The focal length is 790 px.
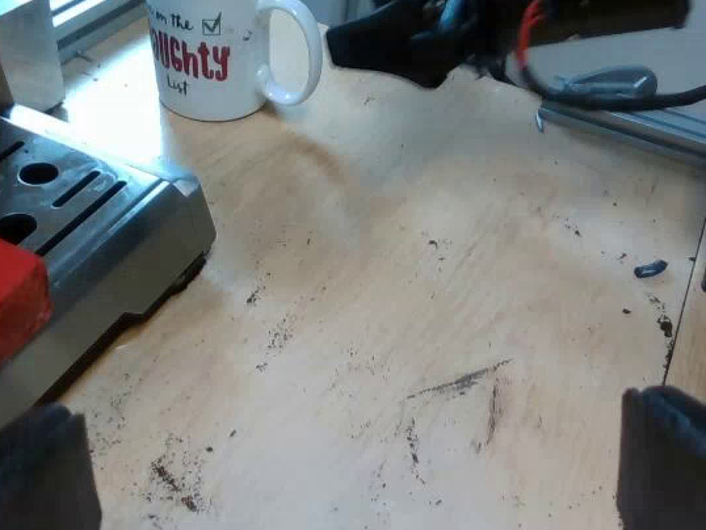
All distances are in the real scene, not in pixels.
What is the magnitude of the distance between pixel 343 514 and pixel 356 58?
0.254 meters

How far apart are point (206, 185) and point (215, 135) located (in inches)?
2.24

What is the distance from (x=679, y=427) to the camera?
0.327 feet

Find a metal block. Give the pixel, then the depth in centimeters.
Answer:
[22,37], 49.0 centimeters

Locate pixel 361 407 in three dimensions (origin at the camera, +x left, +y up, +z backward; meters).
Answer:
(-0.004, -0.069, -0.384)

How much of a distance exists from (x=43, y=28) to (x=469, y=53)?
270mm

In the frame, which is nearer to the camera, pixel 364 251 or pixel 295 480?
pixel 295 480

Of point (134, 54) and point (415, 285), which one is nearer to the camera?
point (415, 285)

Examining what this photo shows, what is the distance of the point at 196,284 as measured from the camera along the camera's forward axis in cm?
43.5

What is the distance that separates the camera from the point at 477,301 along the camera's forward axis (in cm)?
45.0

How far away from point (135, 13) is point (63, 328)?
0.379 m

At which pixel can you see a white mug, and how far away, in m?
(207, 30), 0.505 m

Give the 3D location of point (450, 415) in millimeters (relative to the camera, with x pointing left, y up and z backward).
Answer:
(-48, -73, -387)

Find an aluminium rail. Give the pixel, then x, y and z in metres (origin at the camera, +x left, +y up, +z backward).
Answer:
(643, 122), at (-0.211, 0.103, -0.588)

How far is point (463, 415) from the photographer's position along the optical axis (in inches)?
15.29

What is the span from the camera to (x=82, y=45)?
60.0 cm

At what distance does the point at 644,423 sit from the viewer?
0.358 feet

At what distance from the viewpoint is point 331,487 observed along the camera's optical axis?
35.0cm

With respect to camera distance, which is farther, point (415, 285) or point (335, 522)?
point (415, 285)

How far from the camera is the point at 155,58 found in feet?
1.782
